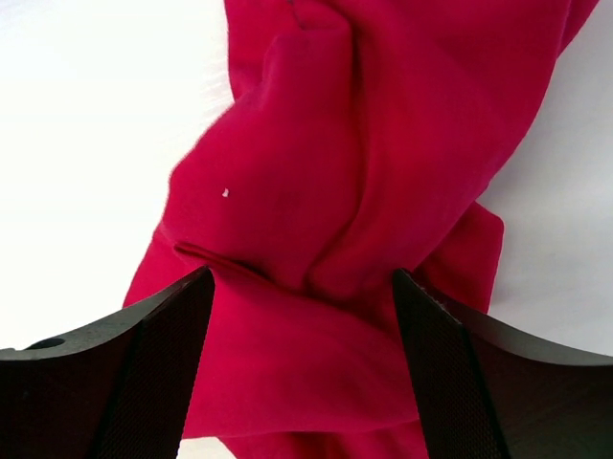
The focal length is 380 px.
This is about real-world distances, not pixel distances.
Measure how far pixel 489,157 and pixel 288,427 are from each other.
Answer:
136 millimeters
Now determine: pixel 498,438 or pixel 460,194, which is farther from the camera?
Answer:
Pixel 460,194 is more distant.
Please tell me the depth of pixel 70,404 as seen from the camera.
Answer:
Estimated at 61 millimeters.
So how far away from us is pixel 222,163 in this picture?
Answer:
It's 125 millimeters away.
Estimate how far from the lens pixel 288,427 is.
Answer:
162 millimeters.
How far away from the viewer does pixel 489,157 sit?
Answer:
Close to 126 millimeters.
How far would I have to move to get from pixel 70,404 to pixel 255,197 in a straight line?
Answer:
Somewhere around 80 millimeters.
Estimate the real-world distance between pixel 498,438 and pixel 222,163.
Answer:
The distance is about 104 millimeters.
